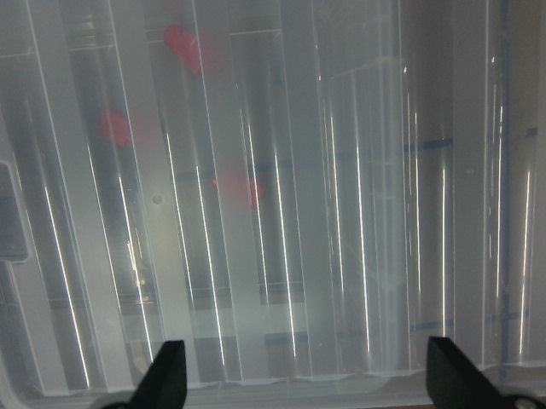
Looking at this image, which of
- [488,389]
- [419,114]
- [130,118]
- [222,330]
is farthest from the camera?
[419,114]

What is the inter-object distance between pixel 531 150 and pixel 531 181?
1.48 inches

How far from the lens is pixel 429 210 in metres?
0.491

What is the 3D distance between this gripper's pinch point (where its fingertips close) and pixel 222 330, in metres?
0.207

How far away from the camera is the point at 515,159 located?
476 millimetres

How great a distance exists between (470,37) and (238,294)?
0.384 meters

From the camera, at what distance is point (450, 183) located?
48.3 centimetres

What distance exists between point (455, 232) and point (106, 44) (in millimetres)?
435

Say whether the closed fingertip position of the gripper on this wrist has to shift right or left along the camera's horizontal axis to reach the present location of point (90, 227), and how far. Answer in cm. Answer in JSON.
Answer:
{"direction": "left", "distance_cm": 16.9}

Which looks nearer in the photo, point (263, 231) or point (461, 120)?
point (263, 231)

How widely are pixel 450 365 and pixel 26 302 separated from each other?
35.3cm

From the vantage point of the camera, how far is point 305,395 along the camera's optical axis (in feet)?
1.132

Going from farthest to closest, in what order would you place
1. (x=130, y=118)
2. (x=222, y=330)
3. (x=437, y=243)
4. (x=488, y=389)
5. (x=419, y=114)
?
(x=437, y=243) → (x=419, y=114) → (x=222, y=330) → (x=130, y=118) → (x=488, y=389)

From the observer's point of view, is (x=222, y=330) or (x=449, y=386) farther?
(x=222, y=330)

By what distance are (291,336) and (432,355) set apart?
0.735ft

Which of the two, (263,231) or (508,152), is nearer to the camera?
(263,231)

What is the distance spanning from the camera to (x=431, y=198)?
0.488 meters

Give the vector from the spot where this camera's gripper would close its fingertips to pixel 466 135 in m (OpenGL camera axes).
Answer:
(0.214, 0.140, -0.311)

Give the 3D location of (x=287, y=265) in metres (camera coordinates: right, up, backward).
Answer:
(0.008, -0.055, -0.337)

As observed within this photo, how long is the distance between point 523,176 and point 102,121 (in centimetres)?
47.1

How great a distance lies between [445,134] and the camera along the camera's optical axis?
0.471m

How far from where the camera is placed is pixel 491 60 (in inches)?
17.83

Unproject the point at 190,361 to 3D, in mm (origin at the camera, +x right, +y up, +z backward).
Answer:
(-79, -145, -356)

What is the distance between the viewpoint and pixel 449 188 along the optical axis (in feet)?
1.590

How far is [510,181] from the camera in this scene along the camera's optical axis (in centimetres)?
48.2

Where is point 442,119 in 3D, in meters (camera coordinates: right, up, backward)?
(0.195, 0.098, -0.468)

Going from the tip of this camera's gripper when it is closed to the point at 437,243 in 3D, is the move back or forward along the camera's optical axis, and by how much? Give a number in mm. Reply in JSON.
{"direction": "forward", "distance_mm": 340}
